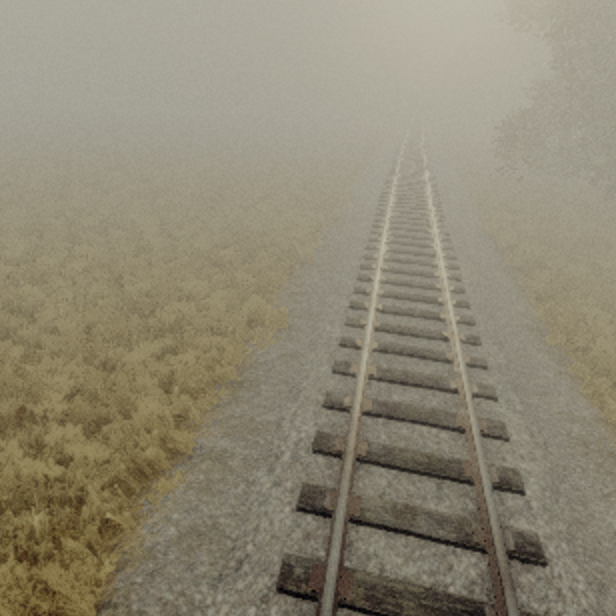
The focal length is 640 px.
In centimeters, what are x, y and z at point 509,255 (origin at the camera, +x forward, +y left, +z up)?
(2089, -599, 171)

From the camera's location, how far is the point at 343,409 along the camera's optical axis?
9.49m

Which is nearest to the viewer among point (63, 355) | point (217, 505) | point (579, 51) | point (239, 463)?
point (217, 505)

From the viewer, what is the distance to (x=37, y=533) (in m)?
6.92

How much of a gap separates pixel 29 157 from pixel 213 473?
32.9 meters

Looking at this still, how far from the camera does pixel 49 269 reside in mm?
15631

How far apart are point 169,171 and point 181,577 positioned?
91.1 ft

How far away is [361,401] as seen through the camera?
9.39 meters

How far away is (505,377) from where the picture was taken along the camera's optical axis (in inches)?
449

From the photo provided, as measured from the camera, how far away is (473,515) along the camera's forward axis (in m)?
7.65

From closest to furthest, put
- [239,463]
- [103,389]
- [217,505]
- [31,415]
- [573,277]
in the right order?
[217,505] → [239,463] → [31,415] → [103,389] → [573,277]

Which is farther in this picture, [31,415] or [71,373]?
[71,373]

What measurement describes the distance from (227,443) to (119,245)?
1076 centimetres

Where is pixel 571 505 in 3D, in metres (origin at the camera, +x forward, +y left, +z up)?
(8.38, -3.02, -2.30)

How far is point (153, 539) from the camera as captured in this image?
6773 millimetres

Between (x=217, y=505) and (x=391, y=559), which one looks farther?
(x=217, y=505)

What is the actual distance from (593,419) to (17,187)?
21.5 meters

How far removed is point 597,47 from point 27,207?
22.2 meters

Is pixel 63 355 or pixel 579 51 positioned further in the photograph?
pixel 579 51

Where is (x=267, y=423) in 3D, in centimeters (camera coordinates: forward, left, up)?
(924, 64, -161)

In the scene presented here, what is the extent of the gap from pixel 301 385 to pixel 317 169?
99.2 feet

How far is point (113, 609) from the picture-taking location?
585 centimetres

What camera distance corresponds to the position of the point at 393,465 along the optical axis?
27.1 ft
